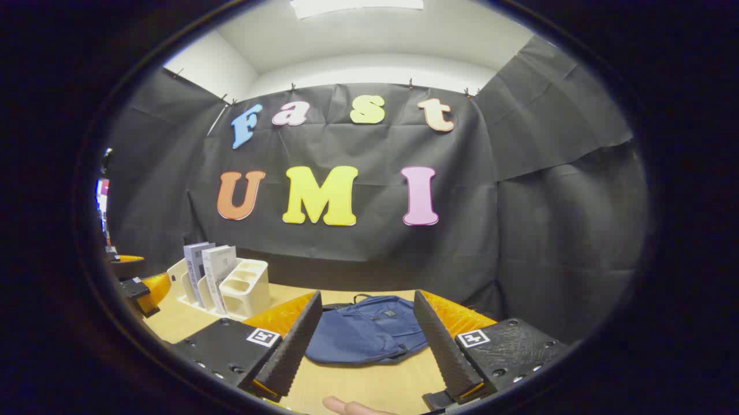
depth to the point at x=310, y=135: 864mm.
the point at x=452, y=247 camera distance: 810mm.
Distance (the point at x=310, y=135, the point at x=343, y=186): 385mm.
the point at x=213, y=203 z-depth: 802mm.
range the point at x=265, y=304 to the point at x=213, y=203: 727mm.
